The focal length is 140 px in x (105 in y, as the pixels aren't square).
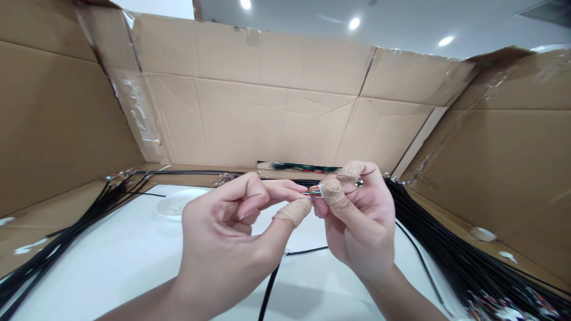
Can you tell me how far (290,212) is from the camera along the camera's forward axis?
0.334 feet

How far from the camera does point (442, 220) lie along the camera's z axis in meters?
0.472

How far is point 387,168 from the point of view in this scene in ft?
2.335

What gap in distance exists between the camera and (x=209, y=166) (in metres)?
0.659

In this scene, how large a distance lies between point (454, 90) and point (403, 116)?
19.0 centimetres

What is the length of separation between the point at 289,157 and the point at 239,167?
0.246 metres

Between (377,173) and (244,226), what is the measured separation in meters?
0.130

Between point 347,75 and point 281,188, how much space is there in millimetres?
574

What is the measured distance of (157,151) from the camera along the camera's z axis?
59.5 centimetres

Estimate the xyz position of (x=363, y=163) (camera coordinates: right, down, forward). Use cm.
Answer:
(6.6, 0.6, 13.0)

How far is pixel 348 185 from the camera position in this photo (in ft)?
0.431

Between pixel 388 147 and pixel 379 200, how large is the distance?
0.649 meters

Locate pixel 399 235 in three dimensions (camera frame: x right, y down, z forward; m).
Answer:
(0.294, 0.278, 0.390)

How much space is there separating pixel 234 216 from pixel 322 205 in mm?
70

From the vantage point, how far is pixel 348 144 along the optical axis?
0.623 metres

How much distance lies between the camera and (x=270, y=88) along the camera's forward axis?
497 mm

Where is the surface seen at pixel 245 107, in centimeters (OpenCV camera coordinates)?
(-16.7, -25.4, 53.1)

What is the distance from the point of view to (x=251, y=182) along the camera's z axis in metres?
0.098
